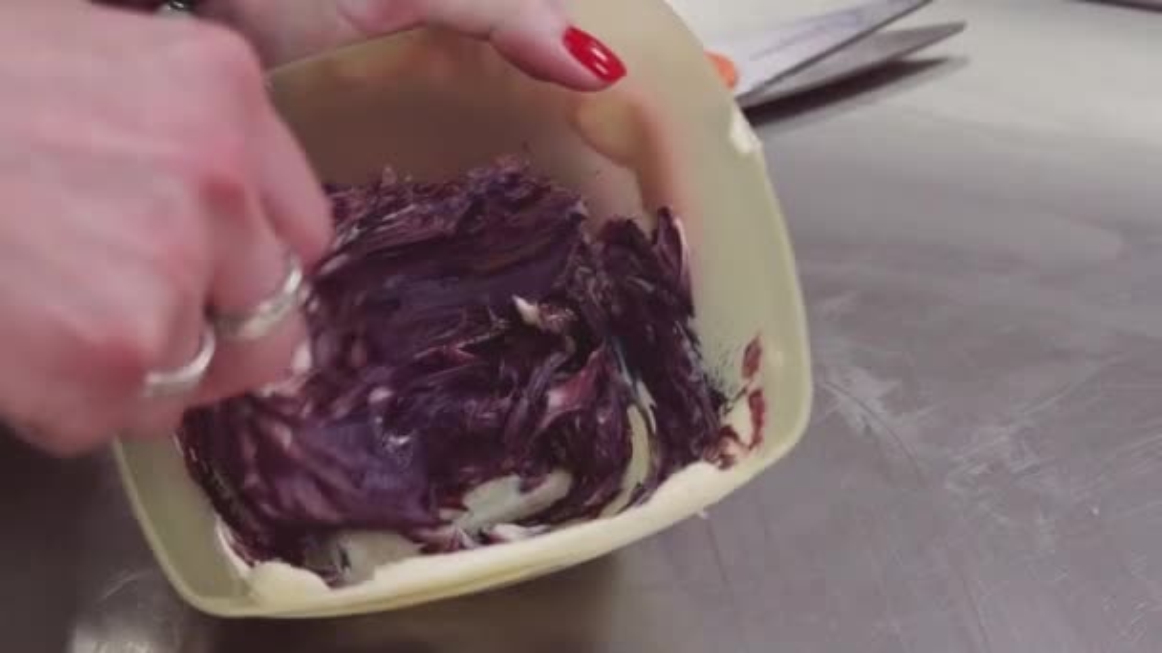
How long is the ring on finger near (x=264, y=308) in actual size?
Approximately 2.0cm
From this vantage point, how far off is the ring on finger near (x=264, y=308)?
Approximately 43.7cm
